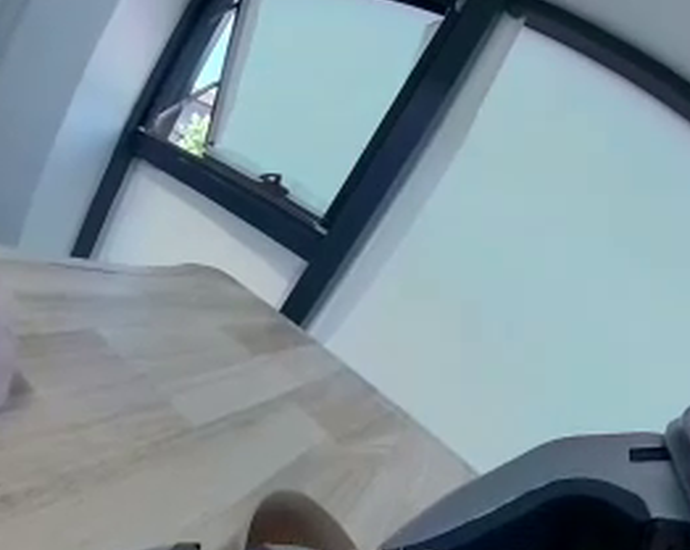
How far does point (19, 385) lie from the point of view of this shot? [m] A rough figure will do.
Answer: 0.22 m.
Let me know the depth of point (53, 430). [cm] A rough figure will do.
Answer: 21 cm.
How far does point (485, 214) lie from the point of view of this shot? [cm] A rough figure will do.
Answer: 108 cm.
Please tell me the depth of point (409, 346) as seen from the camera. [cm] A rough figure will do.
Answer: 110 cm.
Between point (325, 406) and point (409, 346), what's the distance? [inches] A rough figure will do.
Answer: 23 in.
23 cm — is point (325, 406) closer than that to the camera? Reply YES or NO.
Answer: NO.
